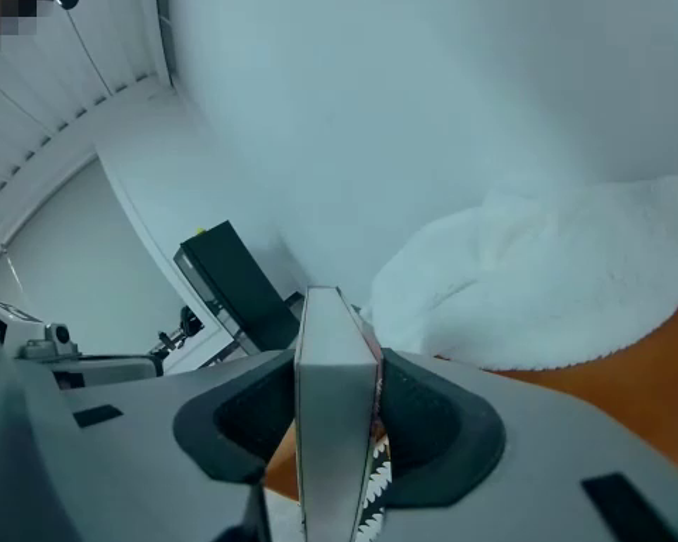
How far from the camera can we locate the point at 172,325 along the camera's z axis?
172.5cm

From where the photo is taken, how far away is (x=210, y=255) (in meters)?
1.112

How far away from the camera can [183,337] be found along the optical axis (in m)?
1.690

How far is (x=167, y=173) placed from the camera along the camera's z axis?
1395 mm

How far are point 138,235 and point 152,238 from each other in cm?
14.6

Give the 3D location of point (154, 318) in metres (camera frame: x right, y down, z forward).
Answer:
(-1.733, 0.494, 1.642)

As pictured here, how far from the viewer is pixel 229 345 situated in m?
1.745

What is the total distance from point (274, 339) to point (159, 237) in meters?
1.308

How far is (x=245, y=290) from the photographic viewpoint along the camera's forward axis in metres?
1.247

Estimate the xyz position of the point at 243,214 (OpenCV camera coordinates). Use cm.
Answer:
(-83.6, -47.9, 171.5)

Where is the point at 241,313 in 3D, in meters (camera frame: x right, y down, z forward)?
(-0.582, 0.262, 1.220)

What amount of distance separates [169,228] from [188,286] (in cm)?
52.0

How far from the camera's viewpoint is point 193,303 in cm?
167.7

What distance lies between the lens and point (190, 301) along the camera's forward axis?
5.469ft

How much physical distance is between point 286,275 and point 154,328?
4.640 feet

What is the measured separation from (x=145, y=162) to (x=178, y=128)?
1.336 feet

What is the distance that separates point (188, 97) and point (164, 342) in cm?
223.3

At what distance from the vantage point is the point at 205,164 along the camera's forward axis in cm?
150.5
